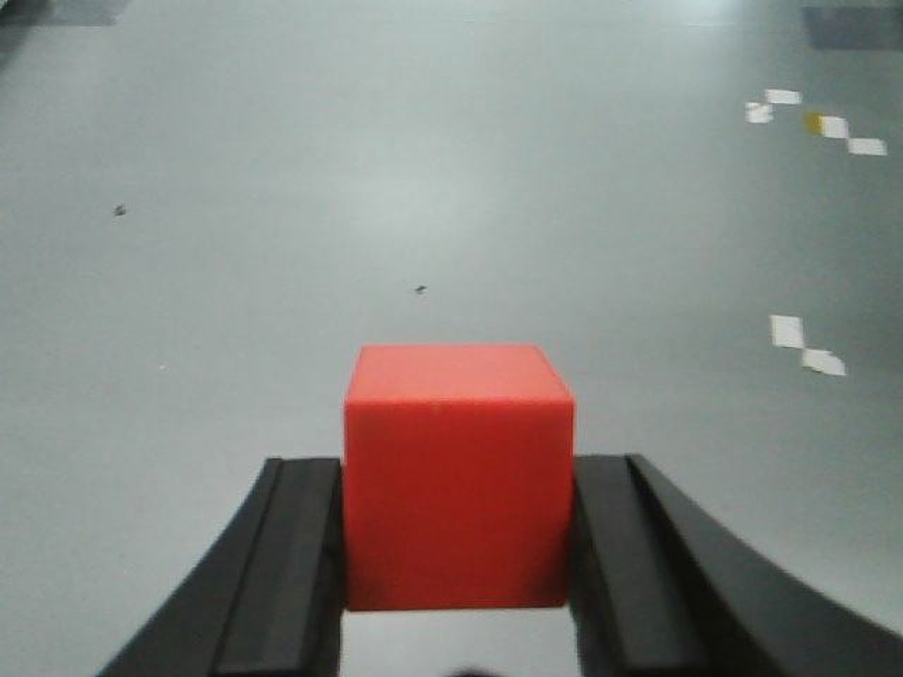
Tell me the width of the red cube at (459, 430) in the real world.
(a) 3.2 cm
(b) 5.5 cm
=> (a) 3.2 cm
